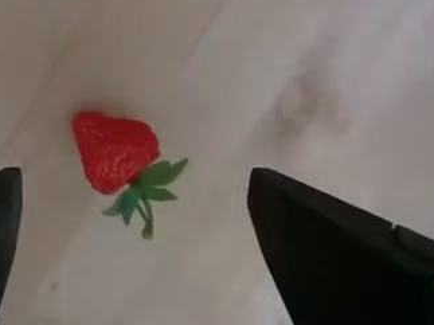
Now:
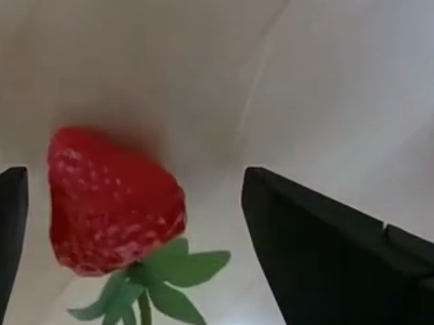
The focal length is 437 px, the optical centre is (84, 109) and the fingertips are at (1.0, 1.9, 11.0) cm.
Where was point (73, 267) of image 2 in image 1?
[99, 190]
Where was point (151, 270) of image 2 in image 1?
[143, 181]
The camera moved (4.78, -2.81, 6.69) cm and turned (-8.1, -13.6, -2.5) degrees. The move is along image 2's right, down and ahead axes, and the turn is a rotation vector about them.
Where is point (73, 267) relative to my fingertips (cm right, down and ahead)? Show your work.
Match in image 1: (99, 190)
Lens distortion: small
With the camera's turn undone = (99, 190) rotated by (8.1, 13.6, 2.5) degrees = (202, 132)
Parallax in y = 132 − 267 = -135 px
Pixels from centre = 132 − 109 = 23 px
Depth = (focal length × move down − pixels from centre × move ahead) / parallax = (437 × (-2.81) − 23 × 6.69) / (-135) = (-1227.97 − 153.87) / (-135) = -1381.84 / (-135) = 10.2 cm
Right of the camera = (x − centre x) × depth / focal length = (73 − 84) × 10.2 / 437 = -0.3 cm
Down from the camera = (y − centre y) × depth / focal length = (267 − 109) × 10.2 / 437 = 3.7 cm
Offset = (right, down, depth) − fingertips = (-0.3, 3.7, 10.2) − (1.0, 1.9, 11.0) = (-1.3, 1.8, -0.8) cm
Between the fingers? maybe
